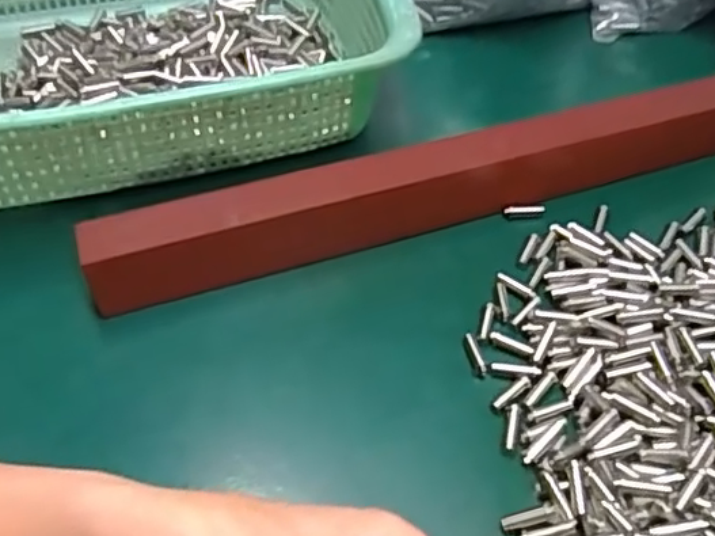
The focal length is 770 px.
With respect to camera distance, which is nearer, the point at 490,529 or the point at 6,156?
the point at 490,529

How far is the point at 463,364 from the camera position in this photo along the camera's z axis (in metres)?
0.340

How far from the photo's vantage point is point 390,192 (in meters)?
0.368

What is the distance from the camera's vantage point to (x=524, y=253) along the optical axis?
1.246 ft

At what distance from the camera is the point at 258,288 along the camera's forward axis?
0.377 m

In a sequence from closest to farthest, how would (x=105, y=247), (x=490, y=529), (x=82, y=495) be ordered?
(x=82, y=495) → (x=490, y=529) → (x=105, y=247)

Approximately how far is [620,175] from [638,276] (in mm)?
84

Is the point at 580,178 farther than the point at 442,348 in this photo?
Yes

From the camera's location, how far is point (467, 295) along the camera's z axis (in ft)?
1.188

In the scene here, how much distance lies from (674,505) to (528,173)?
0.590ft

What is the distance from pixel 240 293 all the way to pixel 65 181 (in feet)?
0.343

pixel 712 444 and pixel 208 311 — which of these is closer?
pixel 712 444

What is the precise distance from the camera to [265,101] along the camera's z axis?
384 millimetres

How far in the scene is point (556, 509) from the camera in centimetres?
28.2

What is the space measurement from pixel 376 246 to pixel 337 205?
1.68 inches

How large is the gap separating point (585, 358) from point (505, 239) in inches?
3.27

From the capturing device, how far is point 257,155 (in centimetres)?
42.1

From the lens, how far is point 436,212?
1.278 ft

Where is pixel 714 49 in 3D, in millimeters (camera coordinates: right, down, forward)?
(247, -151, 510)

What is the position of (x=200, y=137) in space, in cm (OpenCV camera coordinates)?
(-7.8, -6.6, 39.2)

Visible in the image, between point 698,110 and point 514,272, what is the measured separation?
14.2cm

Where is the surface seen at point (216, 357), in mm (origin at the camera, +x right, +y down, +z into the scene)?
(-62, 39, 347)

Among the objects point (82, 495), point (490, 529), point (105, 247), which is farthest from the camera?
point (105, 247)
